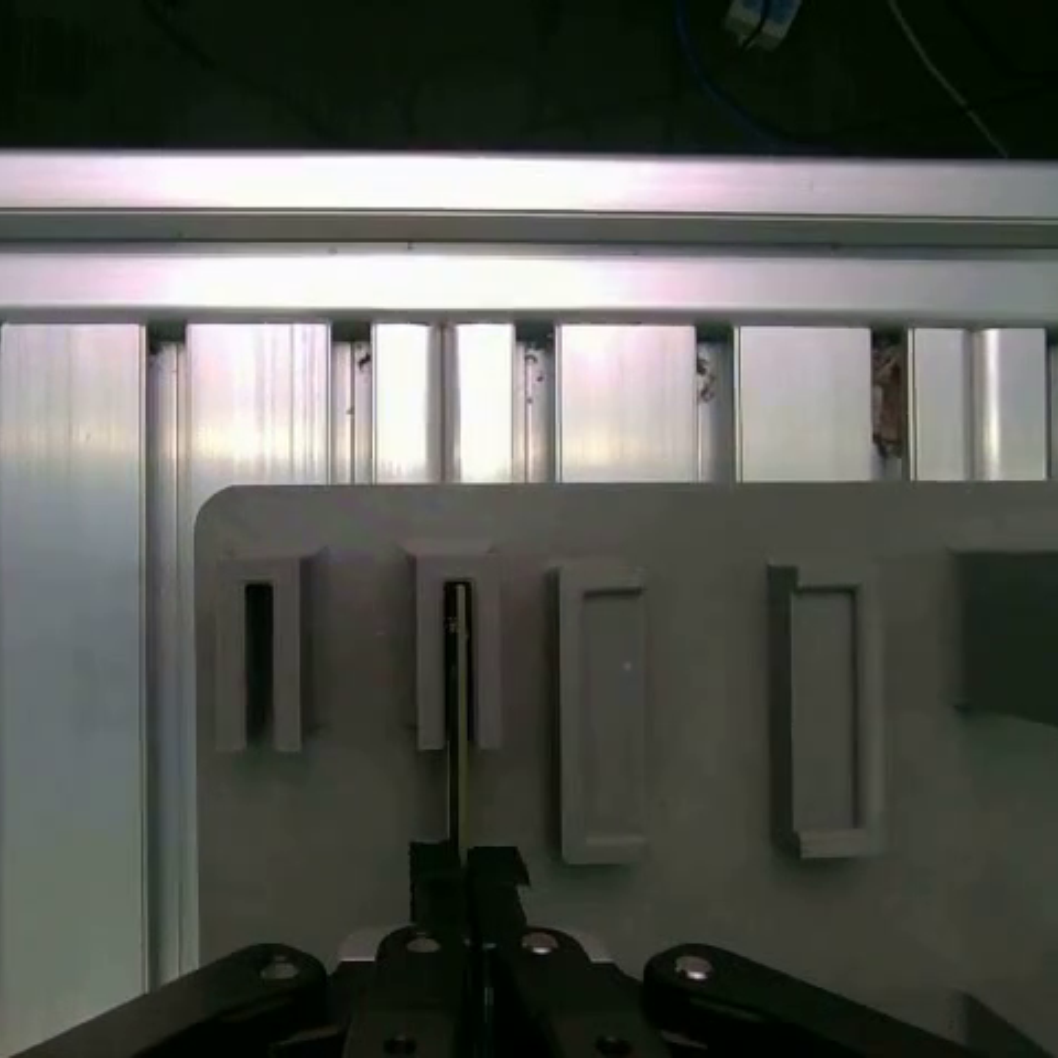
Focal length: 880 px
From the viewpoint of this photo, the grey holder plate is 18.2 centimeters away.
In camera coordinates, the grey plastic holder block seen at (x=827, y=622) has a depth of 17.4 centimeters.
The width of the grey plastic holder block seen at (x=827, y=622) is 2.1 centimeters.
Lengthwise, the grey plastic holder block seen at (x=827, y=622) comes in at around 5.8 centimeters.
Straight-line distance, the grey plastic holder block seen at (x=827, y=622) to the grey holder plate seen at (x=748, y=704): 2.3 centimeters.
